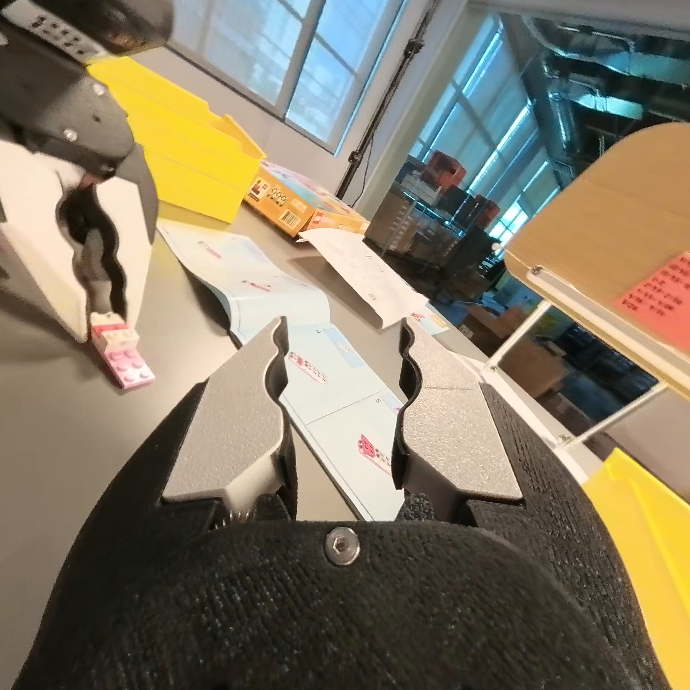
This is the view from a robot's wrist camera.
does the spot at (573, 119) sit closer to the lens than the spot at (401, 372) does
nope
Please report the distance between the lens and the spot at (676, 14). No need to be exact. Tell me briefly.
Roughly 1.8 meters.
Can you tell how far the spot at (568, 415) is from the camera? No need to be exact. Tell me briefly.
2.9 meters, roughly.
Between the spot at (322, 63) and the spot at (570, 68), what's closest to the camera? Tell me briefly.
The spot at (322, 63) is closest.
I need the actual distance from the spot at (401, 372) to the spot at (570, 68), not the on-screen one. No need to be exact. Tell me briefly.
Straight line: 5.0 meters.
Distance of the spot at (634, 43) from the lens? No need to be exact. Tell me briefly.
Somewhere near 2.4 meters.
